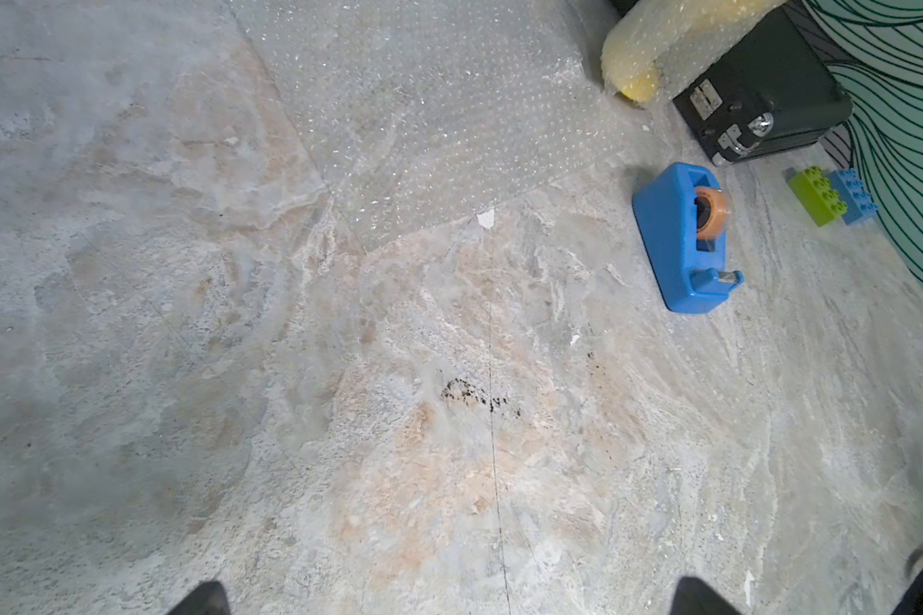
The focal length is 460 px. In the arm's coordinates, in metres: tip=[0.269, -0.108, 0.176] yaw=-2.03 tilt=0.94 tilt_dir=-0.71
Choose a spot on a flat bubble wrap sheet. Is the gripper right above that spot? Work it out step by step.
Flat bubble wrap sheet: at (427, 83)
Where the gripper would land: (351, 571)
Error right in the picture ≈ 0.035 m
Error up in the picture ≈ 0.353 m
Picture right, in the arm's axes = (cos(yaw), sin(yaw)) = (cos(-2.03), sin(-2.03)) = (-0.443, -0.896)
Picture up, in the arm's axes = (-sin(yaw), cos(yaw)) = (0.896, -0.443)
Move = error right × picture right + error up × picture up = 0.035 × (-0.443, -0.896) + 0.353 × (0.896, -0.443) = (0.301, -0.188) m
New position = tip + move = (0.269, -0.108) + (0.301, -0.188) = (0.570, -0.296) m
Length of the move = √(0.301² + (-0.188)²) = 0.355 m
Lined up (within 0.02 m)? 0.355 ≥ 0.02, so no
